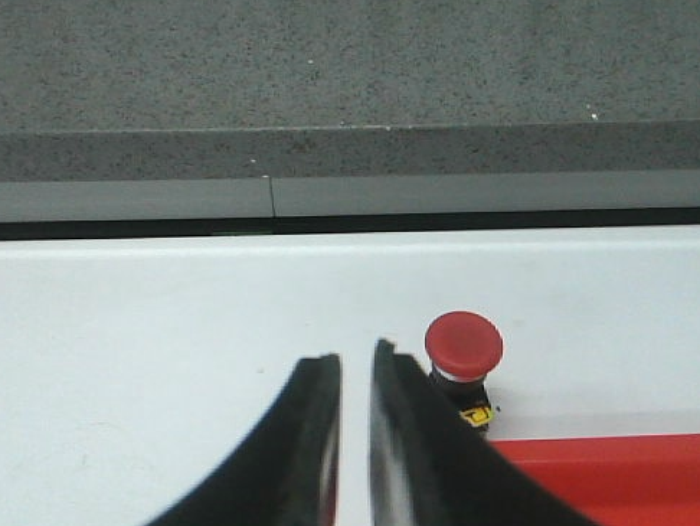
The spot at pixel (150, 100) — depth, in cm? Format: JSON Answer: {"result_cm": 46.1}
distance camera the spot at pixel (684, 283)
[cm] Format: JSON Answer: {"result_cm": 46.8}
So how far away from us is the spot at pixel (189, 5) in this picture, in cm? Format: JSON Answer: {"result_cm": 55.1}
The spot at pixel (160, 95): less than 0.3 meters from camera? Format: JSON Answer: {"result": false}
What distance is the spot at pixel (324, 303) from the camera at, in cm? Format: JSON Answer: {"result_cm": 46.5}
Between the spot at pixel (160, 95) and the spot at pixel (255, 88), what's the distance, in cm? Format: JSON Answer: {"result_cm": 6.3}
